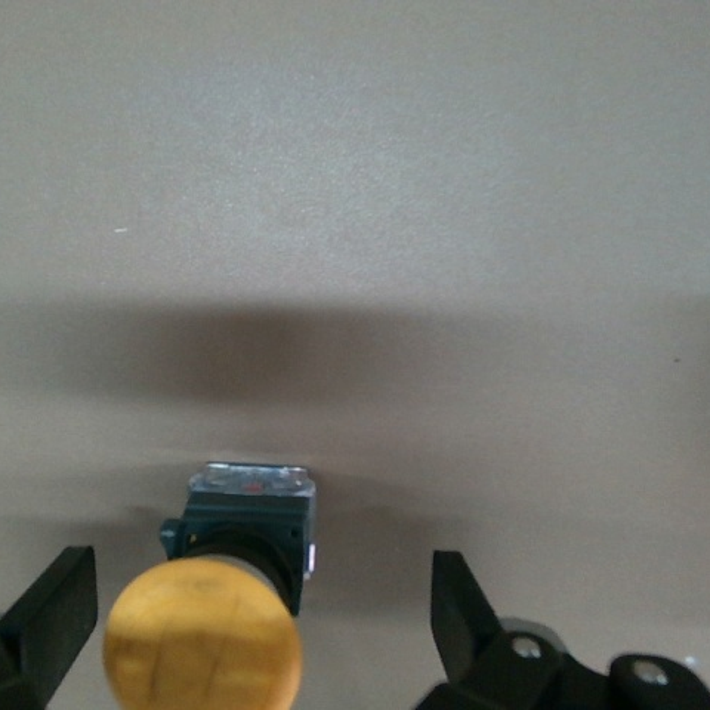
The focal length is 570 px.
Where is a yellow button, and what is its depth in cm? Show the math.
Location: (203, 636)
Edges: (105, 633), (298, 633)
Span in pixels = 298 - 105 = 193 px
Actual span ≈ 3.7 cm
Depth = focal length * actual span / span in pixels = 570 * 3.7 / 193 = 10.9 cm
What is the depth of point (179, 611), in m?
0.105
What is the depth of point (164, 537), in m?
0.148
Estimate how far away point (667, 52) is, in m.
0.167
